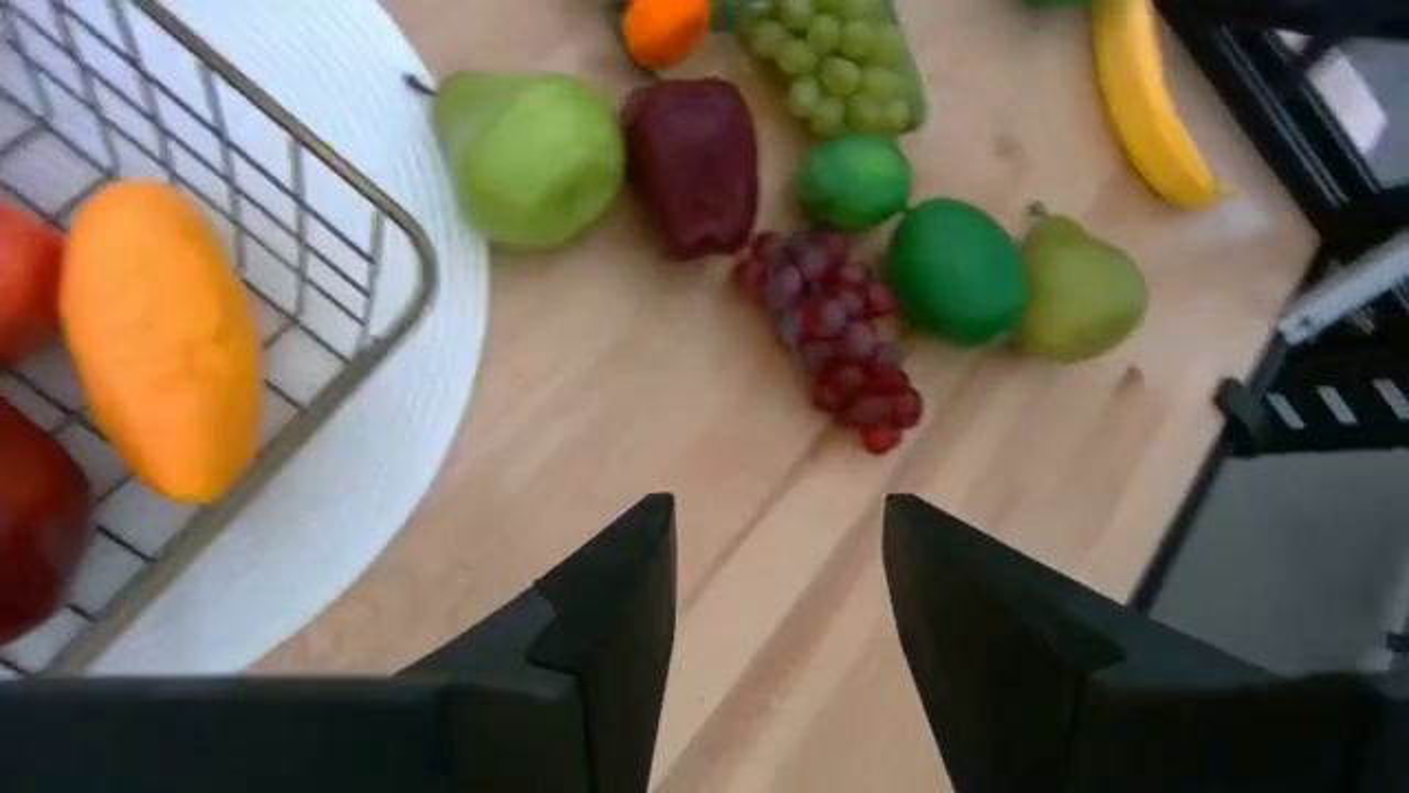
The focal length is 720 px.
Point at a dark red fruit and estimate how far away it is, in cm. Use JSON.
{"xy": [694, 161], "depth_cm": 31.0}
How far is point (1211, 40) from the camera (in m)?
0.54
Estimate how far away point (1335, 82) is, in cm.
59.7
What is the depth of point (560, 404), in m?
0.33
